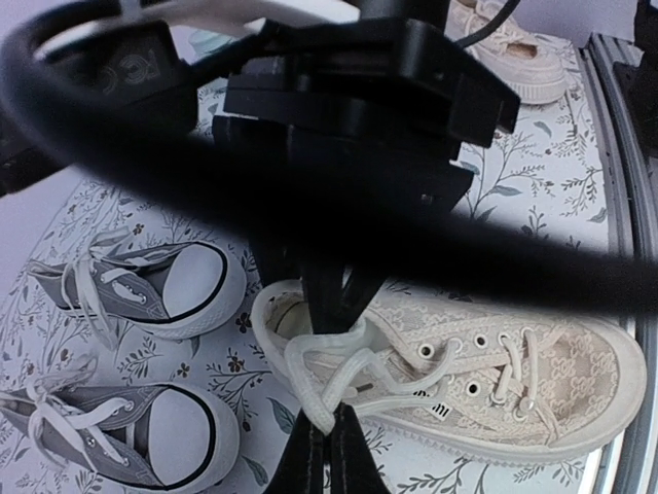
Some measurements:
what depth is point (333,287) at approximately 4.5 in
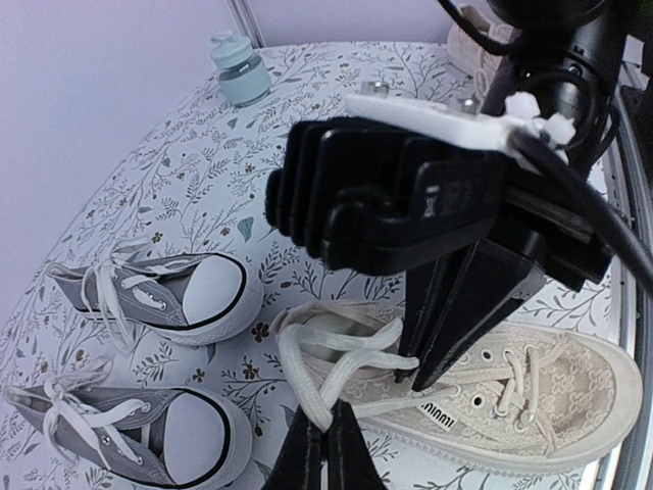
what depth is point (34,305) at approximately 15.2 in
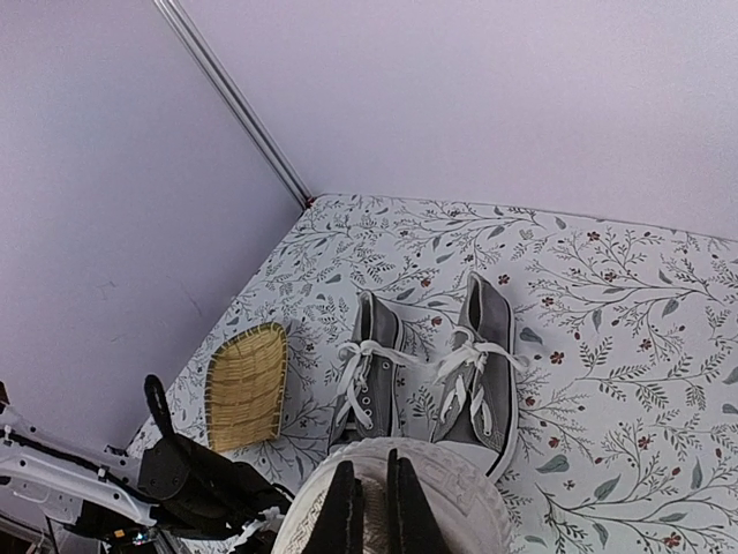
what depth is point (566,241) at approximately 19.9 in
